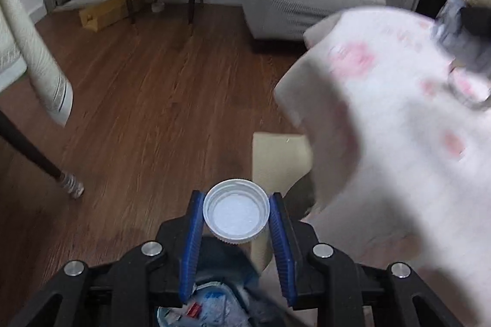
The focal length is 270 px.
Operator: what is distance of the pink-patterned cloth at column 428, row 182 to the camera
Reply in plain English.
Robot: I'd estimate 0.126m.
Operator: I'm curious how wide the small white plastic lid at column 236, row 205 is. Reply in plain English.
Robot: My estimate is 0.031m.
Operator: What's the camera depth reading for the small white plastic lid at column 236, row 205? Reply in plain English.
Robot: 0.123m.
